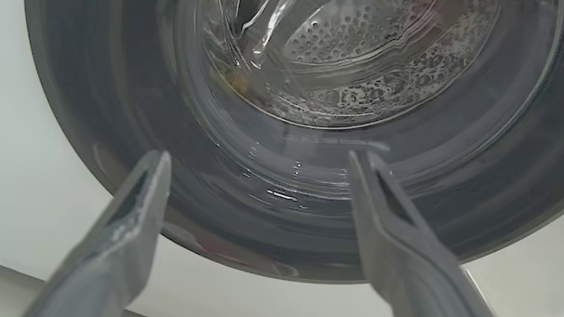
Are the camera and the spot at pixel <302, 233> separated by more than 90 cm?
No.

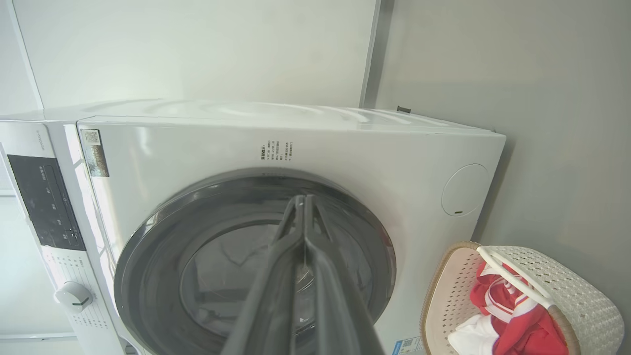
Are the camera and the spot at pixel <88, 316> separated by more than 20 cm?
Yes.

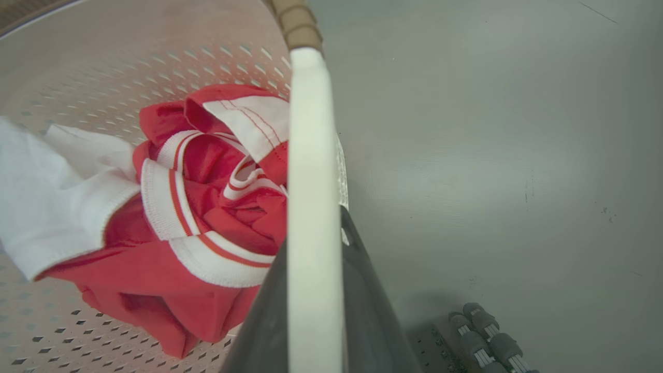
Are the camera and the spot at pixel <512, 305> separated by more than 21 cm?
Yes.

